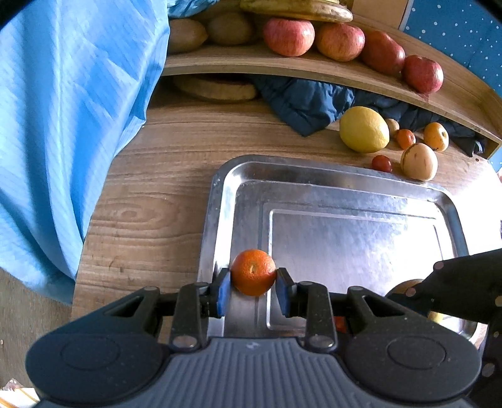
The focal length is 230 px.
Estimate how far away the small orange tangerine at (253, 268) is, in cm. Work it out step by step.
True size ≈ 3.2 cm
Opposite edges: (249, 296), (257, 249)
Apparent size = sqrt((257 - 249)^2 + (296 - 249)^2) = 48 px
Distance from the camera = focal length * true size / apparent size = 230 * 3.2 / 48 = 15.3 cm
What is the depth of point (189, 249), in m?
0.19
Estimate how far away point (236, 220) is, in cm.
20.2
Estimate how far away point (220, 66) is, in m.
0.22
